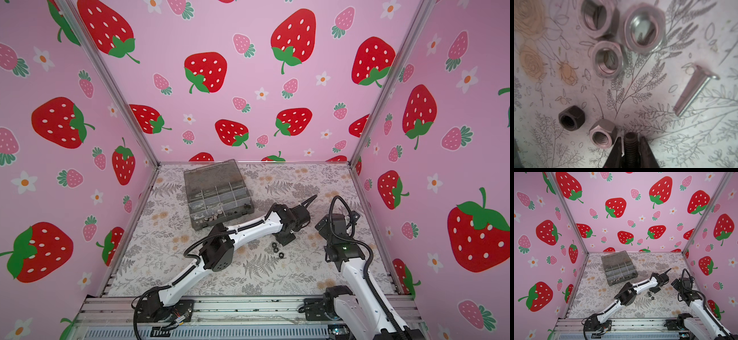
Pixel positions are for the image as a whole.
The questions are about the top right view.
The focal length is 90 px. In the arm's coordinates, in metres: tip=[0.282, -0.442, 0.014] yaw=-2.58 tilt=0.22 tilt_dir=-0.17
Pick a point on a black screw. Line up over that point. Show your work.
Black screw: at (630, 145)
Spot straight below the gripper: (632, 140)
Gap right in the picture ≈ 0.001 m
Gap up in the picture ≈ 0.010 m (as if seen from straight overhead; perspective puts the point's pixel below the landing spot)
Picture right, in the arm's axes = (cos(yaw), sin(yaw)) = (cos(-2.58), sin(-2.58)) = (-0.846, -0.533)
Picture up, in the arm's axes = (-sin(yaw), cos(yaw)) = (0.533, -0.846)
Move = gap right · picture right + gap up · picture up = 0.001 · (-0.846, -0.533) + 0.010 · (0.533, -0.846) = (0.004, -0.009) m
Target = tip + move = (0.282, -0.442) + (0.004, -0.009) = (0.286, -0.451) m
Distance to move = √(0.004² + (-0.009)²) = 0.010 m
Lined up to begin with (within 0.02 m)? 0.010 < 0.02, so yes
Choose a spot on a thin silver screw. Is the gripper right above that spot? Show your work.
Thin silver screw: at (694, 93)
Spot straight below the gripper: (632, 140)
Gap right in the picture ≈ 0.047 m
Gap up in the picture ≈ 0.052 m
Picture right, in the arm's axes = (cos(yaw), sin(yaw)) = (cos(-2.58), sin(-2.58)) = (-0.846, -0.533)
Picture up, in the arm's axes = (-sin(yaw), cos(yaw)) = (0.533, -0.846)
Move = gap right · picture right + gap up · picture up = 0.047 · (-0.846, -0.533) + 0.052 · (0.533, -0.846) = (-0.012, -0.069) m
Target = tip + move = (0.282, -0.442) + (-0.012, -0.069) = (0.270, -0.511) m
Distance to move = √((-0.012)² + (-0.069)²) = 0.070 m
Lined up (within 0.02 m)? 0.070 ≥ 0.02, so no
